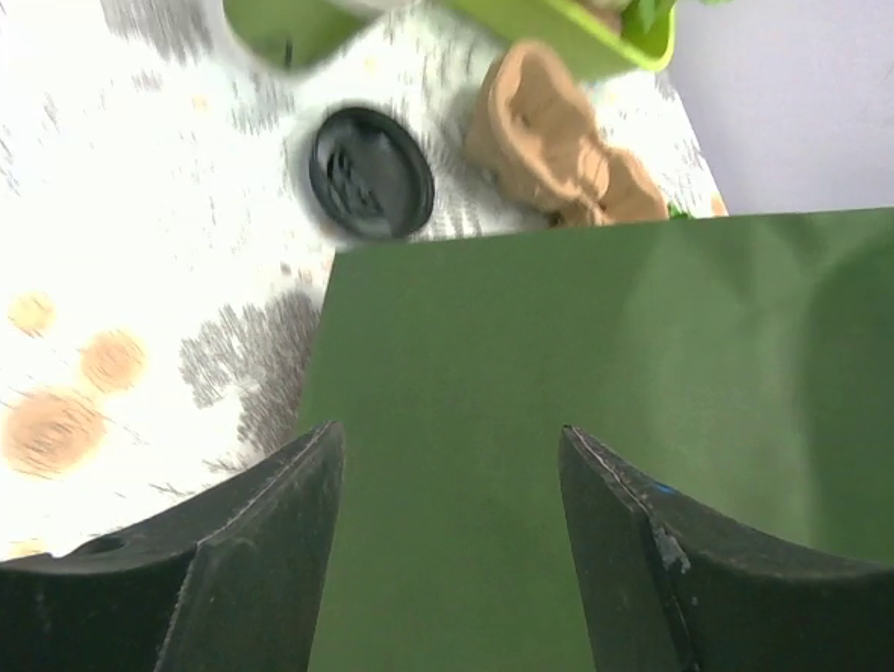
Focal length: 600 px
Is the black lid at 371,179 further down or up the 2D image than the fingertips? In the 2D image, the black lid at 371,179 appears further up.
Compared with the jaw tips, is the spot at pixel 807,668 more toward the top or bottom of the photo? The spot at pixel 807,668 is closer to the bottom edge than the jaw tips.
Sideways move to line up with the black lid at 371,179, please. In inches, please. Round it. My estimate is 2 inches to the left.
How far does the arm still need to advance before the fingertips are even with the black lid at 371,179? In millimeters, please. About 261 millimeters along the axis.
